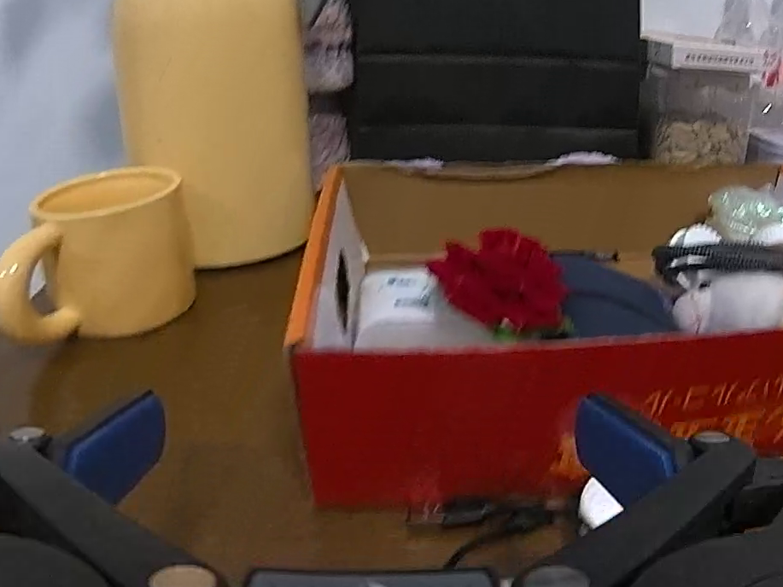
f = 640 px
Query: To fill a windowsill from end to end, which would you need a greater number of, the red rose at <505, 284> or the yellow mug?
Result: The red rose
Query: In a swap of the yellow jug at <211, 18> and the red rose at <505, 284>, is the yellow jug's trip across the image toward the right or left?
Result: Right
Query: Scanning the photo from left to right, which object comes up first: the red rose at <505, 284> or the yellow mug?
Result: The yellow mug
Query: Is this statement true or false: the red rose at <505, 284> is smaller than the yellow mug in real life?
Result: True
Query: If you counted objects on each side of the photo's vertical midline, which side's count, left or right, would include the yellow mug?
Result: Left
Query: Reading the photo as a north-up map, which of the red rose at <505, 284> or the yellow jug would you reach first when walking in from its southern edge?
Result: The red rose
